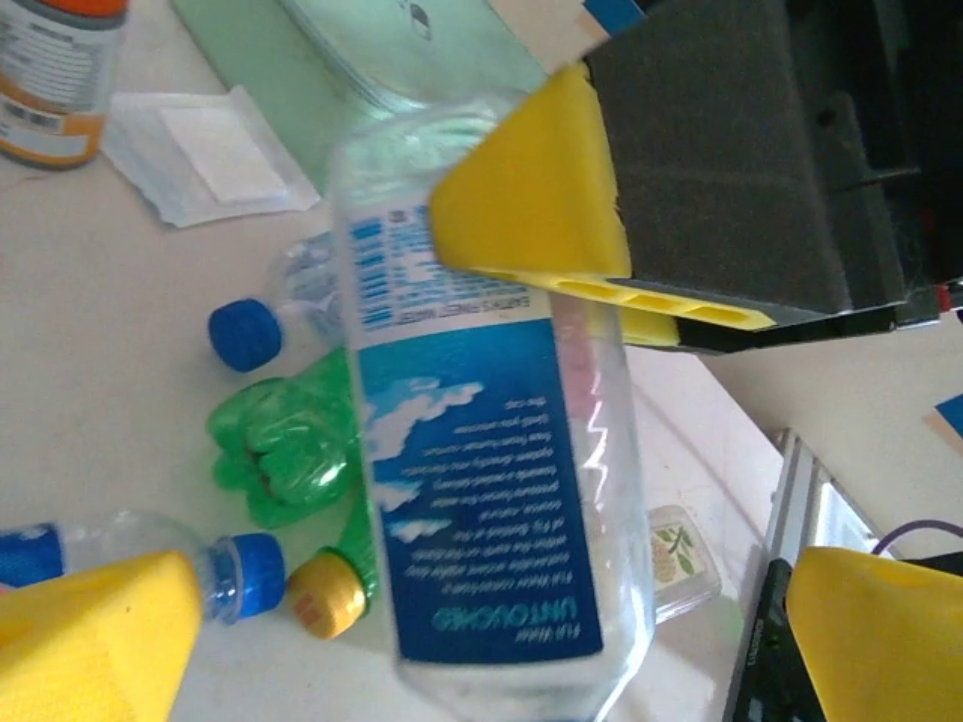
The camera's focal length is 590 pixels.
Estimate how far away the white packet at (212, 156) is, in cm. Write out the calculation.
True span: about 10.4 cm
Opposite edges: (112, 162), (287, 153)
Span in pixels = sqrt((287 - 112)^2 + (162 - 153)^2) = 175 px
Distance from the camera = focal length * true span / span in pixels = 590 * 10.4 / 175 = 35.1 cm
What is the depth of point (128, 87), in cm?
35.5
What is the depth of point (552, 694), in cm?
10.6
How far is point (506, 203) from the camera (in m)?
0.100
